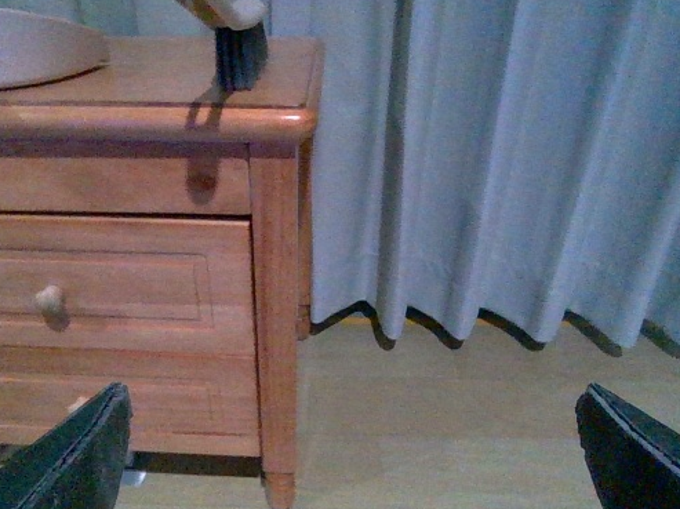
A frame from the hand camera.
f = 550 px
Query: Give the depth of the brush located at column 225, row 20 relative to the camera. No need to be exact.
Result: Its depth is about 0.41 m.
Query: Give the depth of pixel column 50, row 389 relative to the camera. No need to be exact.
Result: Its depth is about 0.54 m.
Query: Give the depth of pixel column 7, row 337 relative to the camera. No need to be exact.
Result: Its depth is about 0.50 m.
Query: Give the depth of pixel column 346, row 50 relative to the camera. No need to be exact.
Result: Its depth is about 0.73 m.
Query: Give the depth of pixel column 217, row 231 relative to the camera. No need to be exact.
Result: Its depth is about 0.46 m.
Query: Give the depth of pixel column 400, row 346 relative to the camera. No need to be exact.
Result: Its depth is about 1.00 m.
